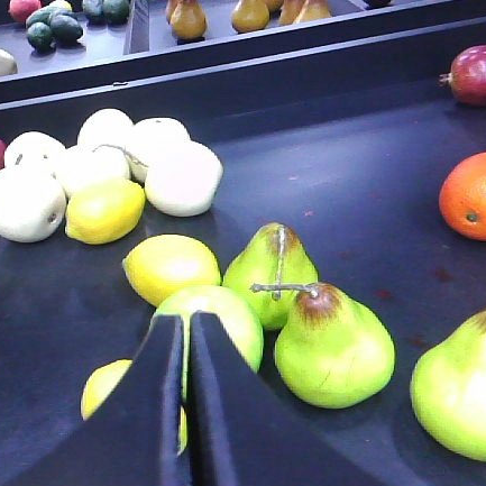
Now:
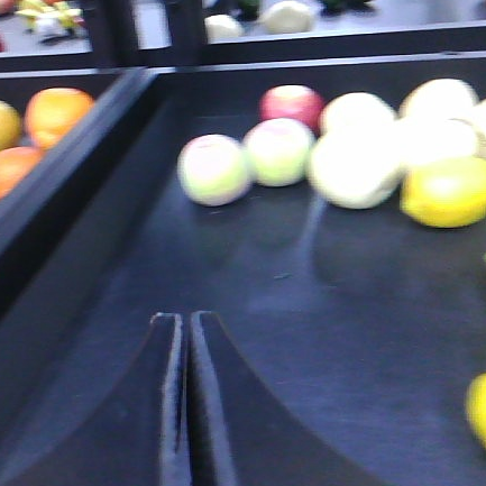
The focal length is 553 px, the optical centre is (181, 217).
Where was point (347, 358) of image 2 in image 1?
[1, 391]
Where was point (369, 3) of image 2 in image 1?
[80, 41]
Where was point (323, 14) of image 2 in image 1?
[32, 55]
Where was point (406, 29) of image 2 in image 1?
[84, 66]
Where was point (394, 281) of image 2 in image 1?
[56, 303]
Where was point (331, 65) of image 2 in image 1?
[13, 108]
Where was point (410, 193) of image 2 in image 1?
[67, 219]
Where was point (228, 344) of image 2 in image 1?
on the gripper
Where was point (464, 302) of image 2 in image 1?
[111, 308]
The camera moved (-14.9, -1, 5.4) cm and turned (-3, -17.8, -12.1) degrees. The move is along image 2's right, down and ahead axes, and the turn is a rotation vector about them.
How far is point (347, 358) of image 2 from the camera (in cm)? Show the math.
In image 1: (1, 391)
Lens distortion: small
Corrected for the turn = (1, 391) rotated by (3, 17.8, 12.1) degrees = (152, 330)
Parallax in x = 152 − 347 = -195 px
Pixels from centre = 152 − 181 = -29 px
Depth = (focal length × move right − pixels from centre × move ahead) / parallax = (553 × (-14.9) − (-29) × 5.4) / (-195) = (-8239.7 − (-156.6)) / (-195) = -8083.1 / (-195) = 41.5 cm
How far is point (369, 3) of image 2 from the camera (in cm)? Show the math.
In image 1: (80, 41)
Lens distortion: small
Corrected for the turn = (80, 41) rotated by (3, 17.8, 12.1) degrees = (295, 9)
Parallax in x = 295 − 369 = -74 px
Pixels from centre = 295 − 181 = 114 px
Depth = (focal length × move right − pixels from centre × move ahead) / parallax = (553 × (-14.9) − 114 × 5.4) / (-74) = (-8239.7 − 615.6) / (-74) = -8855.3 / (-74) = 119.7 cm
